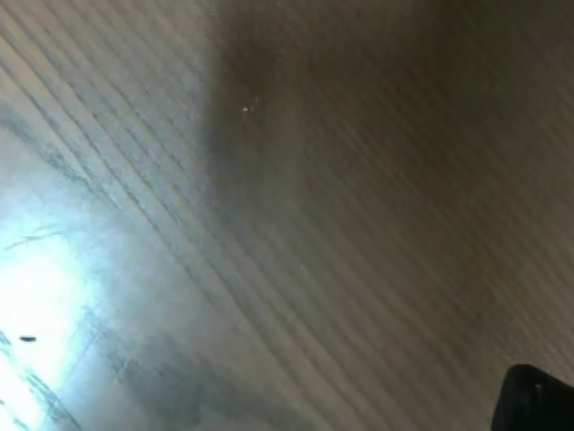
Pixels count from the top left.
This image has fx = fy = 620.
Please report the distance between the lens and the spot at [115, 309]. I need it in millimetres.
Measured from the camera, the spot at [115, 309] is 230 mm away.

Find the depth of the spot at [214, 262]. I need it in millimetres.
The distance between the camera and the spot at [214, 262] comes out to 232 mm.

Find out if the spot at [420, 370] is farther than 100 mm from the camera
yep

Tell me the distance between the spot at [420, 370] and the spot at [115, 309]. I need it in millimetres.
The distance of the spot at [420, 370] from the spot at [115, 309] is about 118 mm.

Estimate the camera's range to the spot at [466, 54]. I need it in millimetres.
The spot at [466, 54] lies at roughly 230 mm from the camera.

